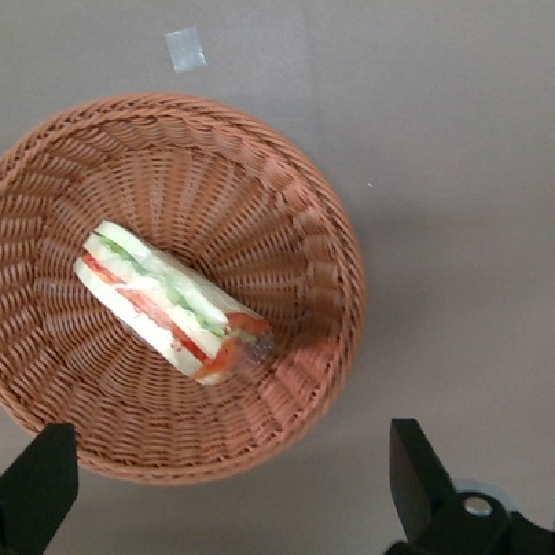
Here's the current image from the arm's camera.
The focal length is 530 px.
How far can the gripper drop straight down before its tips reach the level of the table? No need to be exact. 279 millimetres
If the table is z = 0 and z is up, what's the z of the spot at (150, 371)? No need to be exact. 18 millimetres
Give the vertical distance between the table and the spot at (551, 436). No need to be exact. 0 millimetres
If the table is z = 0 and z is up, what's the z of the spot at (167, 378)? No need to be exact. 18 millimetres
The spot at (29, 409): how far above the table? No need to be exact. 53 millimetres
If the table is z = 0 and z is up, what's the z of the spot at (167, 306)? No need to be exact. 102 millimetres
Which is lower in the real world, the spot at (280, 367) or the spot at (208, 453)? the spot at (280, 367)
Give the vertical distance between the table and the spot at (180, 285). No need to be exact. 95 millimetres
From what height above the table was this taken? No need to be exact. 431 millimetres
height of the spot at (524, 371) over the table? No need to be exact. 0 millimetres
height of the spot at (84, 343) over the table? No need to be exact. 17 millimetres
